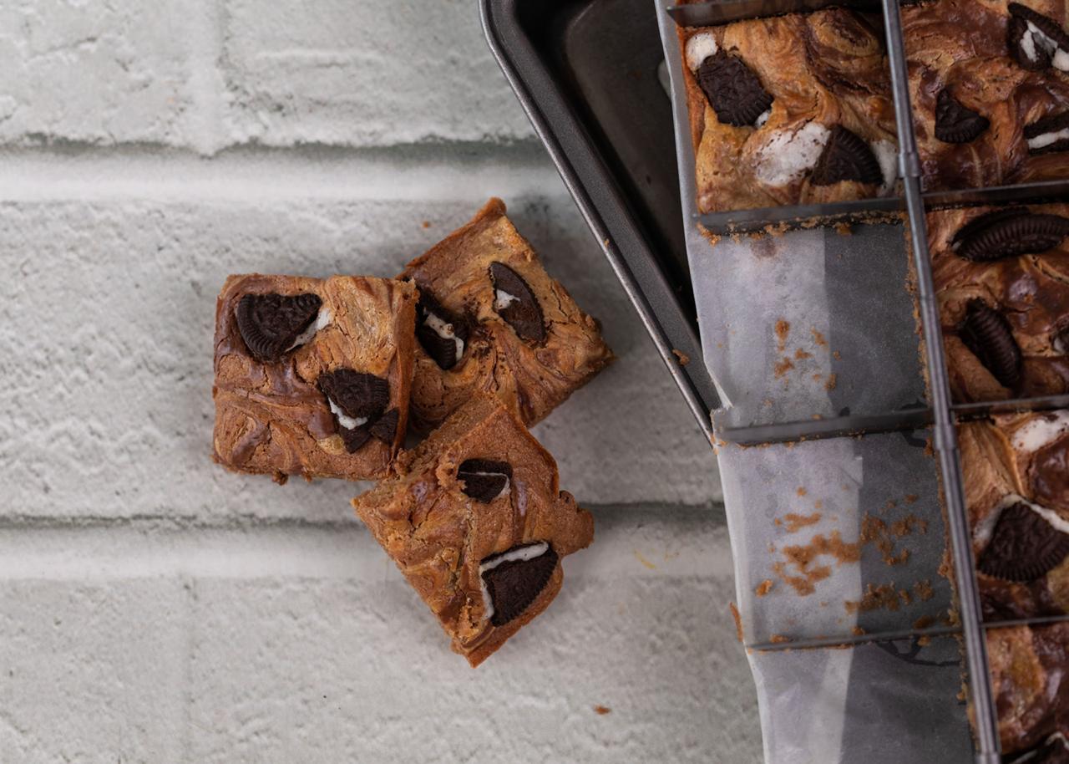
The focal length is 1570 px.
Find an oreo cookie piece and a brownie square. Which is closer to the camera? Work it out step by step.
Oreo cookie piece: at (992, 343), depth ≈ 47.0 cm
Brownie square: at (479, 524), depth ≈ 52.5 cm
Depths: 47.0 < 52.5
Closer to the camera: oreo cookie piece
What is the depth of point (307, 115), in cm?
57.8
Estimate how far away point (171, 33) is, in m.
0.583
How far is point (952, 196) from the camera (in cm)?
46.8
